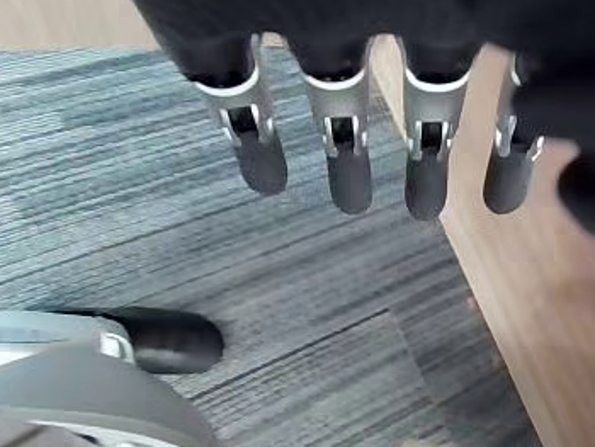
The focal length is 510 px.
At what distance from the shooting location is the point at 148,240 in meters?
0.609

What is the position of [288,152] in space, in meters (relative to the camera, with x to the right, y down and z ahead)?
(-0.007, -0.085, 0.662)

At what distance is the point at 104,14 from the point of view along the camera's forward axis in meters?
0.556

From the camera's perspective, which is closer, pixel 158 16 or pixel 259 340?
pixel 158 16

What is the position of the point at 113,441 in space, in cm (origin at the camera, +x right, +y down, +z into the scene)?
(-6.8, 8.2, 20.1)

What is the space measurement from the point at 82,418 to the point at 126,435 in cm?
1.7

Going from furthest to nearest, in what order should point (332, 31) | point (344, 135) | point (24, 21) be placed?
point (24, 21)
point (344, 135)
point (332, 31)

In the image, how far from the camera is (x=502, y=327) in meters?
0.607

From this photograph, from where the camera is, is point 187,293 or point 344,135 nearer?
point 344,135

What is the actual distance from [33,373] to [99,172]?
16.09 inches

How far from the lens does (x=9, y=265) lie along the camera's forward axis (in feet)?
1.915

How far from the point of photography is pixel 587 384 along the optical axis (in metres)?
0.572

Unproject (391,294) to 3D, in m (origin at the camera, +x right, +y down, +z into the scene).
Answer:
(0.116, 0.087, 0.628)

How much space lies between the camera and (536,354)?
1.890 feet

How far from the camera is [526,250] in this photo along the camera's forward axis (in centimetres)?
60.6

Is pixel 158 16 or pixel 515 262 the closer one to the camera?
pixel 158 16

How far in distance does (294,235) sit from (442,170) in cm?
48.4

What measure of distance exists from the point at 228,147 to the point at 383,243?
8.42 inches

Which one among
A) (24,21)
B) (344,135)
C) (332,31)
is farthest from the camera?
(24,21)

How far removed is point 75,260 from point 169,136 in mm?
169

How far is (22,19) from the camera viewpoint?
54.7cm

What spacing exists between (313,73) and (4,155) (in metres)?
0.569

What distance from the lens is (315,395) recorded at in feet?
1.898
